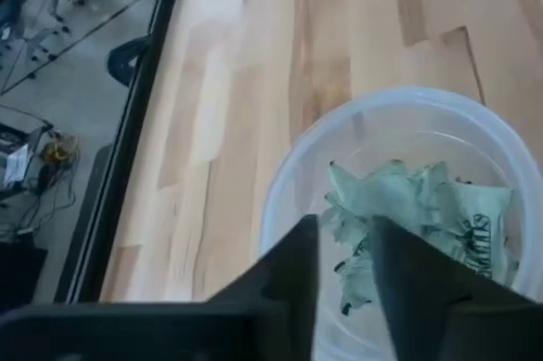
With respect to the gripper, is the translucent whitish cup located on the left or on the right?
From the hand's current position, the translucent whitish cup is to the right.

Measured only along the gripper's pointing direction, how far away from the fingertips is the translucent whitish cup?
Along where the gripper points, the separation between its tips and the translucent whitish cup is 0.049 meters.

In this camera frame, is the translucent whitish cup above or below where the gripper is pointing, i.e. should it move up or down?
In the camera picture, the vertical way to aim at the translucent whitish cup is up.

